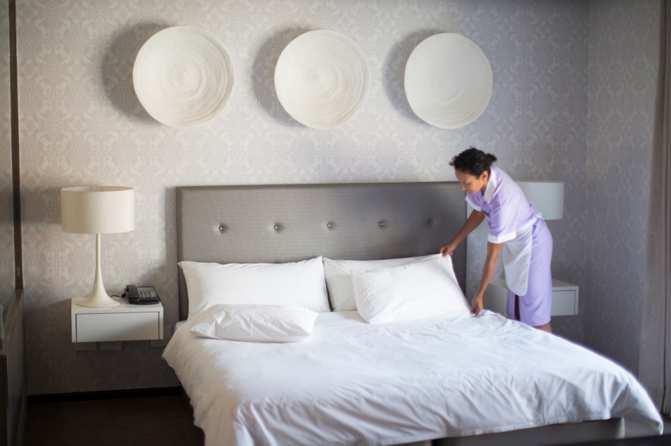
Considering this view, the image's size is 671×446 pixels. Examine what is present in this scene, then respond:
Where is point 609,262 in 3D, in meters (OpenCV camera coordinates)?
(1.78, 0.26, 4.36)

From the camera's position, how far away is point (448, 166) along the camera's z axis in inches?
168

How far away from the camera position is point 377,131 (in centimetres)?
413

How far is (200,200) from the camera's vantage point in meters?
3.83

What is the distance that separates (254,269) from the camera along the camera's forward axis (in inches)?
149

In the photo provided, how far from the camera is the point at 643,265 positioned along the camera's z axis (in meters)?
4.04

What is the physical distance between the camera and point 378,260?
13.4 ft

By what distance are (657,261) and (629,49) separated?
134 centimetres

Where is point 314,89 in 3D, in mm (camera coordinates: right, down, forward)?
(-122, -789, 3984)

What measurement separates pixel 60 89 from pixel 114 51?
0.36 m

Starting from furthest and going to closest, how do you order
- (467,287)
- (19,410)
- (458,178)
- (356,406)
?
(467,287) → (458,178) → (19,410) → (356,406)

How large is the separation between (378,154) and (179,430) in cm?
196

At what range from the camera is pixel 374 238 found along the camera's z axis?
4117 millimetres

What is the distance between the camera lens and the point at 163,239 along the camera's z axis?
3883 mm

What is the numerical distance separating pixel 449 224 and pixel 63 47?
2.46 metres

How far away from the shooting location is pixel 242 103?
3.91 m

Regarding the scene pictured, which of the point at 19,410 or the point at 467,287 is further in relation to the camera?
the point at 467,287

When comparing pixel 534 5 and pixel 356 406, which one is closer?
pixel 356 406

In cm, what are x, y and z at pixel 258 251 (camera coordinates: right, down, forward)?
(-45, 17, 394)

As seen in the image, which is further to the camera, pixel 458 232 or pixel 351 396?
pixel 458 232

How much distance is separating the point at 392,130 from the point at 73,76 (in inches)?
73.2

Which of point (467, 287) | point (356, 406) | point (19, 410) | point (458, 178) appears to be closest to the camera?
point (356, 406)

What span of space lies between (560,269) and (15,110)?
3.49 metres
